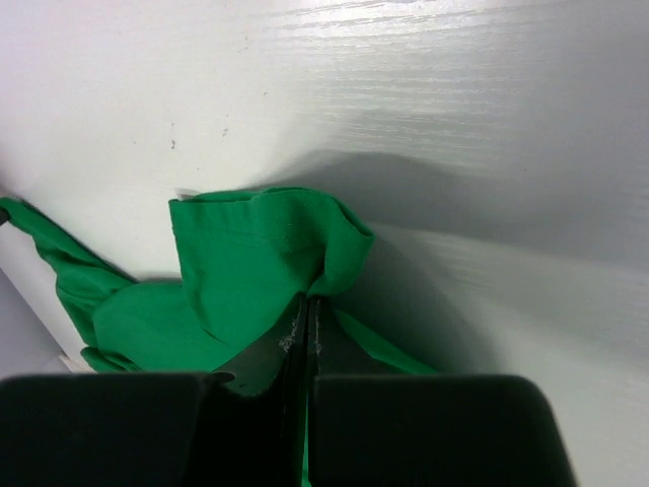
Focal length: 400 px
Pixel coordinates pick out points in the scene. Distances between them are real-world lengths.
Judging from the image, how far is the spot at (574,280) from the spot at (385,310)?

Around 8.6 centimetres.

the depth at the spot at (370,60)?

Around 13.1 centimetres.

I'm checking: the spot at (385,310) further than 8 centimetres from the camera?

Yes.

